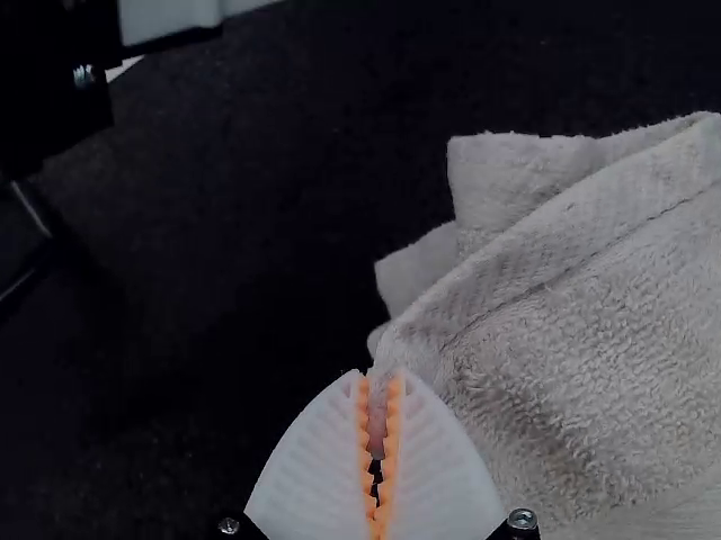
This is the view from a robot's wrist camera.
How far would I have to move to get from the spot at pixel (213, 110) to the spot at pixel (294, 214) in a straight line in cm? Format: JSON Answer: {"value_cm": 8.4}
Could you check if the spot at pixel (484, 33) is closer to the camera than 11 cm? Format: JSON Answer: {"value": false}
What depth would a depth sensor at the camera report for the spot at pixel (340, 227) in cm? Format: JSON Answer: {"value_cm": 22.7}
how far the spot at pixel (117, 83) from the spot at pixel (340, 227)
(in cm) Format: JSON Answer: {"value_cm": 19.6}
